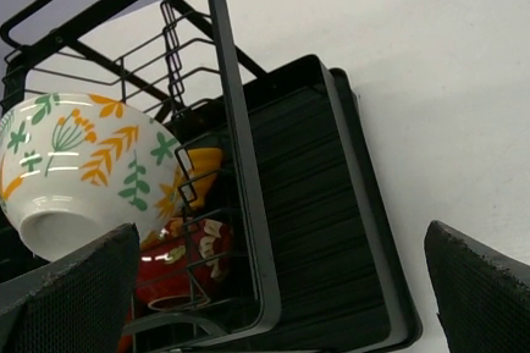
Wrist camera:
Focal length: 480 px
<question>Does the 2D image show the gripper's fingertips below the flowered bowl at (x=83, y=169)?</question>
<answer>Yes.</answer>
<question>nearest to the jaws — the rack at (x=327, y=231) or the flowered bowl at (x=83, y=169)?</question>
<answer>The flowered bowl.</answer>
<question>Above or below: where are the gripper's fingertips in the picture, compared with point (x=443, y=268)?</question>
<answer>Above.</answer>
